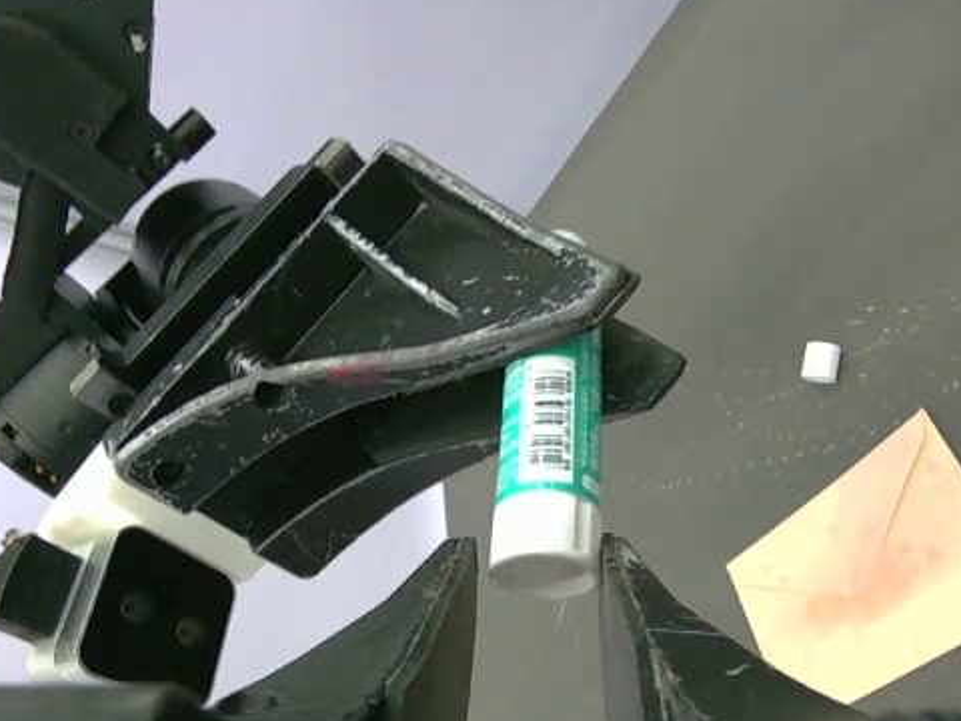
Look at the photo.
the small white cap seen at (547, 535) width (real) ... 1.9cm
sensor-to-envelope distance ... 40.8cm
